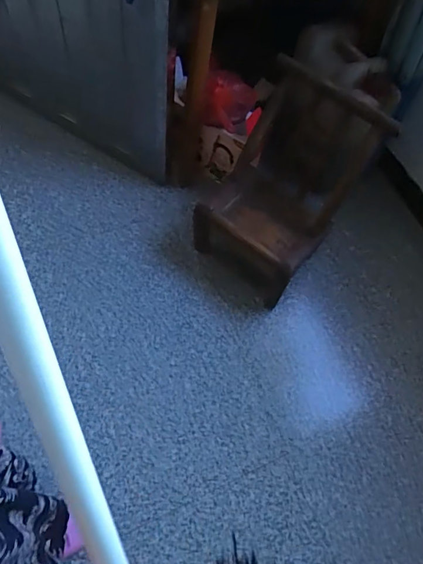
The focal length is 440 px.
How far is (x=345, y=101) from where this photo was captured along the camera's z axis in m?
1.078

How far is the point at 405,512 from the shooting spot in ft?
3.634

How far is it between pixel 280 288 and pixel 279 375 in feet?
0.802

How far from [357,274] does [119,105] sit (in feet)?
3.102

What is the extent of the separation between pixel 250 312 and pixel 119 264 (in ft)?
1.370

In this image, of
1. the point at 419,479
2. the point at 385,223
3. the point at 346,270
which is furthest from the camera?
the point at 385,223

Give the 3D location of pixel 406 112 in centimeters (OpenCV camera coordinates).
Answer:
(68.5, -59.6, 155.4)

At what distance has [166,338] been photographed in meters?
1.239

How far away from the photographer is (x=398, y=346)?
1.328 meters

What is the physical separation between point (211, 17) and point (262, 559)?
1.262 m

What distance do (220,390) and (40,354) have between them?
0.975 metres

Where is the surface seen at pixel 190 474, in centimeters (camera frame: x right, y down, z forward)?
(-5.1, 47.0, 108.0)

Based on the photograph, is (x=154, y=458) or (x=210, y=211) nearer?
(x=154, y=458)

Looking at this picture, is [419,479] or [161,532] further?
[419,479]

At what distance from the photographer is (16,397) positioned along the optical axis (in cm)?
113.7

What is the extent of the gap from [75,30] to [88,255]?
2.030ft

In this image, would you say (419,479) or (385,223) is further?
(385,223)

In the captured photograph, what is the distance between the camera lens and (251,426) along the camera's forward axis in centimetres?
115.3

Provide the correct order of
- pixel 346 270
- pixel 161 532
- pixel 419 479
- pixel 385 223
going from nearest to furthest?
pixel 161 532
pixel 419 479
pixel 346 270
pixel 385 223

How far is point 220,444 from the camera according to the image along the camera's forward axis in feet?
3.671

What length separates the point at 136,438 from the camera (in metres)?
1.094

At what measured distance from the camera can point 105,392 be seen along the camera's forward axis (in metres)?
1.131

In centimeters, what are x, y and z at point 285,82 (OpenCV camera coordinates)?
(19.6, -52.7, 117.2)
